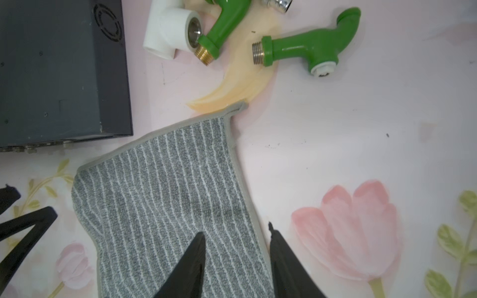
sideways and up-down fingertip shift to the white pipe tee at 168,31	0.076 m to the left; 0.111 m up
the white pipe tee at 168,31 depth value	0.180 m
